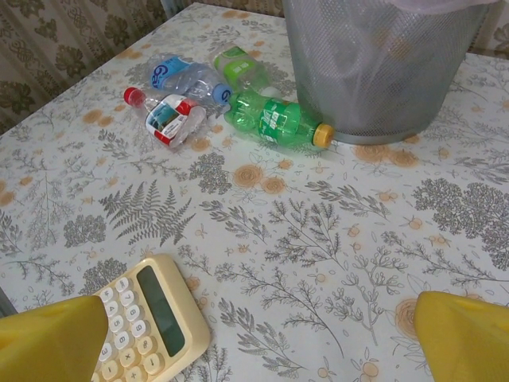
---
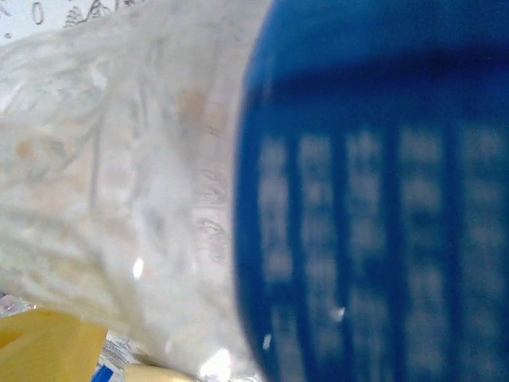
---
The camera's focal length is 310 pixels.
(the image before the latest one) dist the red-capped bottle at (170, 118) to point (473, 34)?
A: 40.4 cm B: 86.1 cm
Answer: A: 40.4 cm
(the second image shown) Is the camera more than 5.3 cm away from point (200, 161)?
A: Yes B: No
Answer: A: Yes
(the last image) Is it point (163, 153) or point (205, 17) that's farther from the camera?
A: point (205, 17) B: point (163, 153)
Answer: B: point (163, 153)
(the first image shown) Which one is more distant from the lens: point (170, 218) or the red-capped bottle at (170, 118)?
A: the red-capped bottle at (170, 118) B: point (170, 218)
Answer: A: the red-capped bottle at (170, 118)
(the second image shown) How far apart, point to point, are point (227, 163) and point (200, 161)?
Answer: 1.1 cm
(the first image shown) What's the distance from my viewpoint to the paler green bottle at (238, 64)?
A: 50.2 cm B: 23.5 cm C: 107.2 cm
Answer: A: 50.2 cm
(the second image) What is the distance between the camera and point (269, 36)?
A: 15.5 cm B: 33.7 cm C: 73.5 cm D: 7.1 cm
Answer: D: 7.1 cm
